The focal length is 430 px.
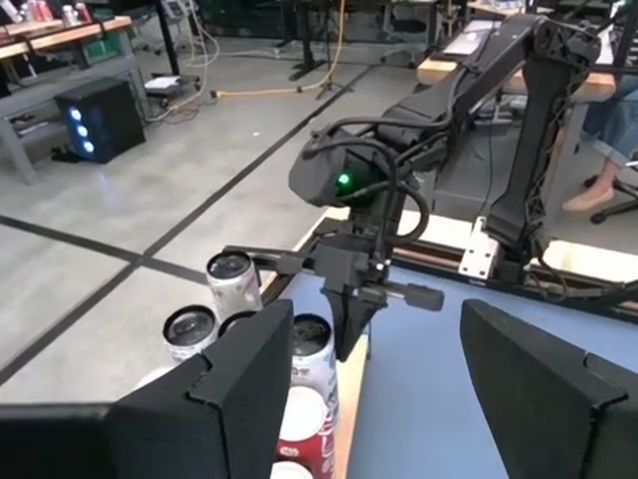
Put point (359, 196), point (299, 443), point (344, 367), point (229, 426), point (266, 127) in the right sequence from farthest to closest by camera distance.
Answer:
point (266, 127) > point (344, 367) > point (359, 196) > point (299, 443) > point (229, 426)

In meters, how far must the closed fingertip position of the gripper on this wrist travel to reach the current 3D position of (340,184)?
0.310

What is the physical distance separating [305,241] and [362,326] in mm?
417

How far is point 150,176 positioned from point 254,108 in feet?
3.979

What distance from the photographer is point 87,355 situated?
5.429 feet

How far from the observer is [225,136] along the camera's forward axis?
317.3cm

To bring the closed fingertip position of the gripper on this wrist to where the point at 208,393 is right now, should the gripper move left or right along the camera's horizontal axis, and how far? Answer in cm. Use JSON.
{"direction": "left", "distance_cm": 3.1}

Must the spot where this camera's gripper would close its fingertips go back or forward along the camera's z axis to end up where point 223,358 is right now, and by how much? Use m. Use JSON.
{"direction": "back", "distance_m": 0.036}

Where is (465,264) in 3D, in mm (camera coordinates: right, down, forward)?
(266, 44, 766)

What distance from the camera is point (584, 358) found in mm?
70

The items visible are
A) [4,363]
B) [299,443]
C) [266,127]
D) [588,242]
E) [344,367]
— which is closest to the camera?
[299,443]

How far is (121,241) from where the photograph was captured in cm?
222.0

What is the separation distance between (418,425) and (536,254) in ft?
1.150

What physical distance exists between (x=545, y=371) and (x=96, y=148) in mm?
3066

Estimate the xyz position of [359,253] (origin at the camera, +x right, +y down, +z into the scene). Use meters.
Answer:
(0.038, 0.013, 0.403)

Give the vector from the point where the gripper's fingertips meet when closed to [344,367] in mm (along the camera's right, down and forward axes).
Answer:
(21, 153, 469)

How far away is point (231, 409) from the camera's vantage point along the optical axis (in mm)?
64

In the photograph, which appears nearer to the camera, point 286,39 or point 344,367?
point 344,367

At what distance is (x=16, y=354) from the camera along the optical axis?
5.510 feet

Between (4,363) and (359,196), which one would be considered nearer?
(359,196)

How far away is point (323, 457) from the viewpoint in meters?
0.397

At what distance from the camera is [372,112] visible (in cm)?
335.2

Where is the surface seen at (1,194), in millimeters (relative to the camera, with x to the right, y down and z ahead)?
(-1938, -273, 2695)

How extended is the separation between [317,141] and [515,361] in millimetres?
375

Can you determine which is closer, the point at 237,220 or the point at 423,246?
the point at 423,246

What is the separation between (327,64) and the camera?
14.251 feet

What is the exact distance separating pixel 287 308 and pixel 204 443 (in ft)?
0.156
